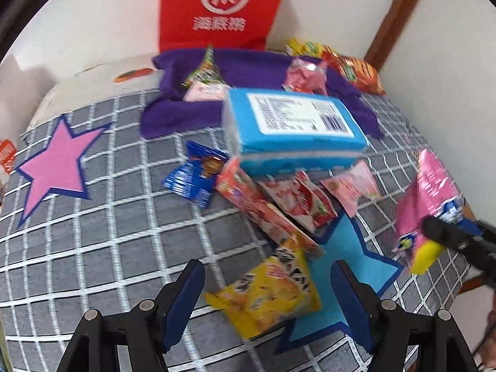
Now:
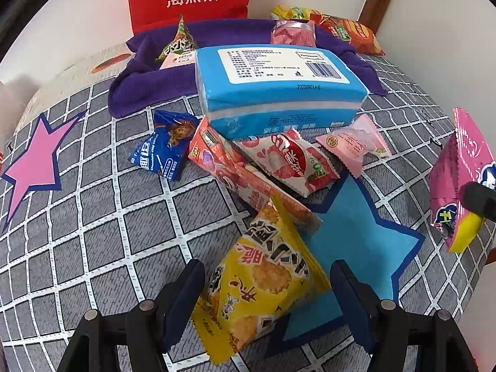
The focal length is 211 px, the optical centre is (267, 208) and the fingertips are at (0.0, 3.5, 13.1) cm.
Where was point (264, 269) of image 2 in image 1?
[286, 286]
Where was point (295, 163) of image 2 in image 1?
[304, 204]
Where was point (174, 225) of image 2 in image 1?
[205, 246]
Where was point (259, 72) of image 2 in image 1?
[283, 124]
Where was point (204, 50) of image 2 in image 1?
[236, 93]
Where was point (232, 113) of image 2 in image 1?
[257, 157]
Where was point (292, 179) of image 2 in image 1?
[302, 216]
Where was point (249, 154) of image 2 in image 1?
[269, 194]
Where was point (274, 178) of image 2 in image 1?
[288, 215]
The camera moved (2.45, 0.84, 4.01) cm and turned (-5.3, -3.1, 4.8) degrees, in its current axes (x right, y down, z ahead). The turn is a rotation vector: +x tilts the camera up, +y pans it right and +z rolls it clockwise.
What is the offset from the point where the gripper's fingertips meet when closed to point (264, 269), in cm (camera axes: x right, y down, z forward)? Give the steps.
Same point in image 1: (286, 286)
Lens distortion: small
Without the rotation = (286, 286) rotated by (5.3, 3.1, -4.8) degrees = (302, 263)
Parallax in x = 302 - 264 = 38 px
Pixels from centre = 302 - 267 = 35 px
Depth = (focal length * move right - pixels from centre * move ahead) / parallax = (211 * 2.45 - 35 * 4.01) / 38 = (516.95 - 140.35) / 38 = 376.6 / 38 = 9.9 cm
Right of the camera = (x - centre x) * depth / focal length = (264 - 267) * 9.9 / 211 = -0.1 cm
Down from the camera = (y - centre y) * depth / focal length = (269 - 208) * 9.9 / 211 = 2.9 cm
From the fingertips = (right, down, depth) - fingertips = (-0.1, 2.9, 9.9) - (0.0, 3.5, 13.1) = (-0.1, -0.6, -3.2) cm
Between the fingers? maybe
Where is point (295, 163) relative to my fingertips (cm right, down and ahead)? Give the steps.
Same point in image 1: (304, 204)
Lens distortion: small
Without the rotation = (304, 204) rotated by (5.3, 3.1, -4.8) degrees = (315, 181)
Parallax in x = 315 - 295 = 20 px
Pixels from centre = 315 - 267 = 48 px
Depth = (focal length * move right - pixels from centre * move ahead) / parallax = (211 * 2.45 - 48 * 4.01) / 20 = (516.95 - 192.48) / 20 = 324.47 / 20 = 16.2 cm
Right of the camera = (x - centre x) * depth / focal length = (295 - 267) * 16.2 / 211 = 2.1 cm
Down from the camera = (y - centre y) * depth / focal length = (163 - 208) * 16.2 / 211 = -3.5 cm
From the fingertips = (right, down, depth) - fingertips = (2.1, -3.5, 16.2) - (0.0, 3.5, 13.1) = (2.1, -7.0, 3.1) cm
Between the fingers? no
